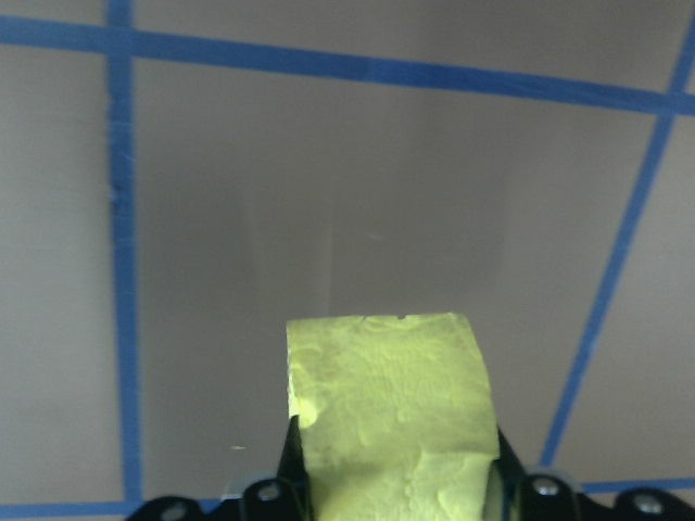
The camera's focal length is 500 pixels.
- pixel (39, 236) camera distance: 21.6 centimeters
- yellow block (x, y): (390, 407)
